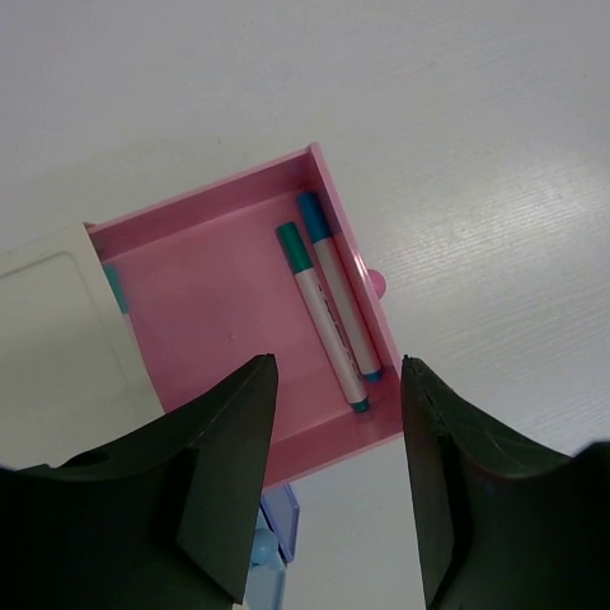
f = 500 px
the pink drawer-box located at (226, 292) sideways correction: 7cm left
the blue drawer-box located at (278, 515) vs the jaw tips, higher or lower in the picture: lower
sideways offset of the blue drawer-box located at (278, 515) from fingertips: 5cm left
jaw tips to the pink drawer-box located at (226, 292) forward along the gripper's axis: 12cm
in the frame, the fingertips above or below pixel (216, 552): above
